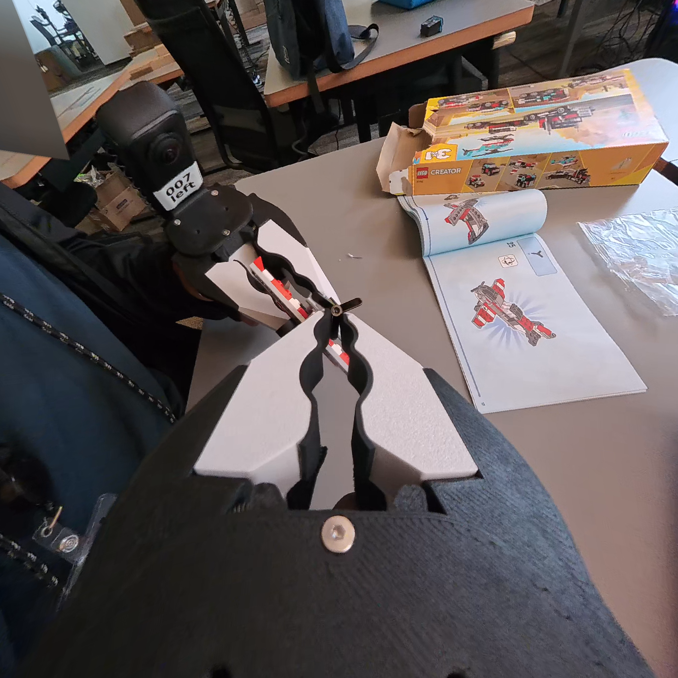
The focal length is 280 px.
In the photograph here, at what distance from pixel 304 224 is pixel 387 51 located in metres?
0.744

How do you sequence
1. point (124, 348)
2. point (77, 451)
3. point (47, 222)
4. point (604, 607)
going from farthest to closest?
point (47, 222)
point (124, 348)
point (77, 451)
point (604, 607)

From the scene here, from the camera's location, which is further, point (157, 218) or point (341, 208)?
point (157, 218)

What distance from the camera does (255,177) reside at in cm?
55.9

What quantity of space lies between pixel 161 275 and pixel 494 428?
1.081ft

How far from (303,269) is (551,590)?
0.692ft

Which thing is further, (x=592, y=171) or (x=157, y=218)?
(x=157, y=218)

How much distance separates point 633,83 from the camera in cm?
36.4

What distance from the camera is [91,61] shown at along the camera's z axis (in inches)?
181.80

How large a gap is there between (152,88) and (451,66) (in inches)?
48.71

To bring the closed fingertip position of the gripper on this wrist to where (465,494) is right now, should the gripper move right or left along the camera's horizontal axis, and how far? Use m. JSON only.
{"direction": "right", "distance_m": 0.029}

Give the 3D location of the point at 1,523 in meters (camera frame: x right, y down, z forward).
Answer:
(-0.200, 0.109, 0.169)

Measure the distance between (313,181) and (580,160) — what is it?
37.6cm

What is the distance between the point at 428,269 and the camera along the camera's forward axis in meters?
0.332

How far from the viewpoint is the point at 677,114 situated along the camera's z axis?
382 mm

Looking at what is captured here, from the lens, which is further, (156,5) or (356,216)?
(156,5)

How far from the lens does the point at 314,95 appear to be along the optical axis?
0.821 meters

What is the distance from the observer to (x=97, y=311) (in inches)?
11.85

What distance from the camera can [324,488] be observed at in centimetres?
23.7

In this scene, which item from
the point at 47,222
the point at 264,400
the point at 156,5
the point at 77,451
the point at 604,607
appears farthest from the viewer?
the point at 156,5

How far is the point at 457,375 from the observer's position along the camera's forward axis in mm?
262

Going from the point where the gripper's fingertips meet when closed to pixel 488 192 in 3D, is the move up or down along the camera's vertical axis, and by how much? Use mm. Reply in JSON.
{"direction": "up", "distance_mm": 182}

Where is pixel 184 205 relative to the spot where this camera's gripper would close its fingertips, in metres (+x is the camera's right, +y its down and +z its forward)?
(-0.127, -0.096, 0.083)

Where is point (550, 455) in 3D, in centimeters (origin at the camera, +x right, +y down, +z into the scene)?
(15.9, 8.8, 21.5)

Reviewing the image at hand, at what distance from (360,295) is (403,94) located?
3.653 ft

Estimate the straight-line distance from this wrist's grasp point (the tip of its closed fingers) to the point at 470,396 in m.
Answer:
0.166

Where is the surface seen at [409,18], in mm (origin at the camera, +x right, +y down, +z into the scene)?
(228, -1039, 921)
